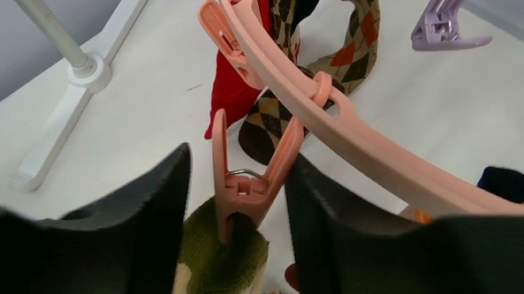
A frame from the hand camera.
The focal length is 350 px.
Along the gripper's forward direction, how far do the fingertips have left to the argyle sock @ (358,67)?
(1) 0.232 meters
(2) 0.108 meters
(1) 0.232 meters
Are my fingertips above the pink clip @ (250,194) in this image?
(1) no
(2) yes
(2) yes
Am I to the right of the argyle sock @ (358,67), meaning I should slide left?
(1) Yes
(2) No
(2) No
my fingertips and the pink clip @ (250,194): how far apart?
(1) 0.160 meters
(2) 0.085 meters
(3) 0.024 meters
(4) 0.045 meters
(3) 0.024 meters
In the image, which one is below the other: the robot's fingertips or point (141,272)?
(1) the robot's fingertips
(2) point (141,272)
(2) point (141,272)
